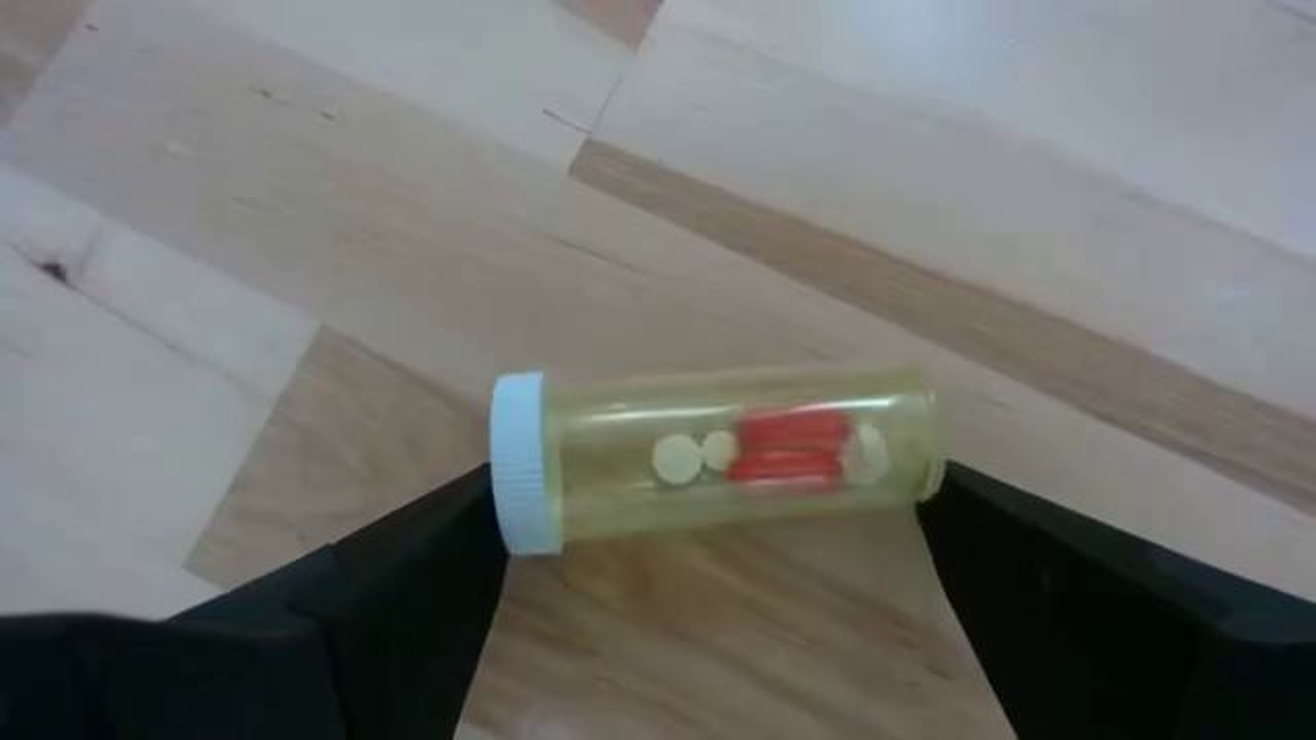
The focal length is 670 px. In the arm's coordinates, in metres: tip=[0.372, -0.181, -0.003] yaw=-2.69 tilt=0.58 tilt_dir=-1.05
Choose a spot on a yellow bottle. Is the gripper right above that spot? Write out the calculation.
Yellow bottle: at (710, 449)
Where the gripper would land: (725, 492)
Offset right in the image ≈ -0.002 m
Offset up in the image ≈ 0.005 m
Image right, in the arm's axes = (cos(yaw), sin(yaw)) = (cos(-2.69), sin(-2.69)) = (-0.900, -0.436)
Image up, in the arm's axes = (-sin(yaw), cos(yaw)) = (0.436, -0.900)
Move = offset right · image right + offset up · image up = -0.002 · (-0.900, -0.436) + 0.005 · (0.436, -0.900) = (0.004, -0.004) m
Goal = tip + move = (0.372, -0.181) + (0.004, -0.004) = (0.376, -0.185) m
Length of the move = √(0.004² + (-0.004)²) = 0.006 m
Lined up (within 0.02 m)? 0.006 < 0.02, so yes
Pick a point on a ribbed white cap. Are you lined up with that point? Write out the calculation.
Ribbed white cap: at (527, 516)
Where the gripper would land: (725, 492)
Offset right in the image ≈ -0.028 m
Offset up in the image ≈ -0.004 m
Image right, in the arm's axes = (cos(yaw), sin(yaw)) = (cos(-2.69), sin(-2.69)) = (-0.900, -0.436)
Image up, in the arm's axes = (-sin(yaw), cos(yaw)) = (0.436, -0.900)
Move = offset right · image right + offset up · image up = -0.028 · (-0.900, -0.436) + (-0.004) · (0.436, -0.900) = (0.023, 0.016) m
Goal = tip + move = (0.372, -0.181) + (0.023, 0.016) = (0.395, -0.165) m
Length of the move = √(0.023² + 0.016²) = 0.028 m
Lined up (within 0.02 m)? 0.028 ≥ 0.02, so no
